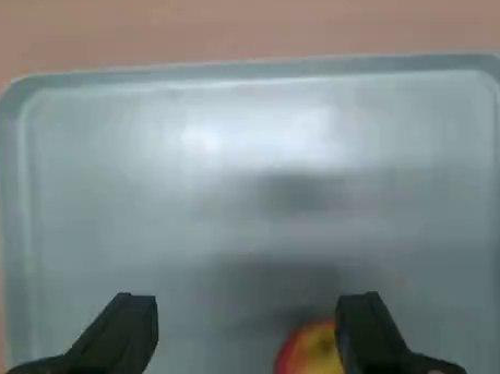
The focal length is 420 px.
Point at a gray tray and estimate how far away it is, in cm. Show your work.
Location: (245, 192)
Endpoints: (258, 62), (273, 359)
Size in the image = √((273 − 258)² + (359 − 62)²) = 297 px
True size ≈ 20.2 cm
Distance = focal length × true size / size in the image = 420 × 20.2 / 297 = 28.6 cm
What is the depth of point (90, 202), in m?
0.292
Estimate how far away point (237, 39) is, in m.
0.284
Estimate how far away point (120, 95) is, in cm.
28.9
